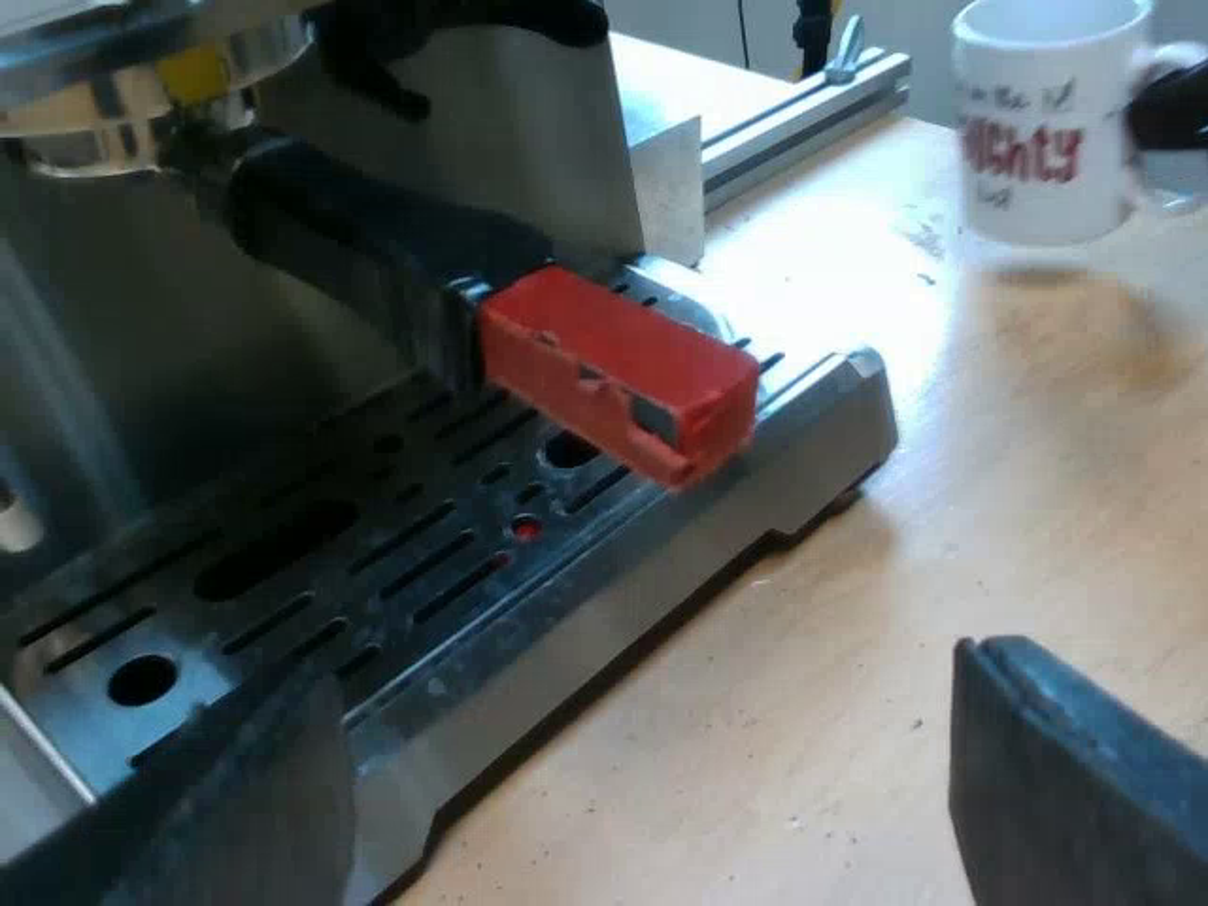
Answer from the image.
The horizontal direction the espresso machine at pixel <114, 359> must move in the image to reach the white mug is right.
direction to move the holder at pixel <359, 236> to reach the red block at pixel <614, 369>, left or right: right
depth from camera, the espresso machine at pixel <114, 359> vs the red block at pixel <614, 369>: farther
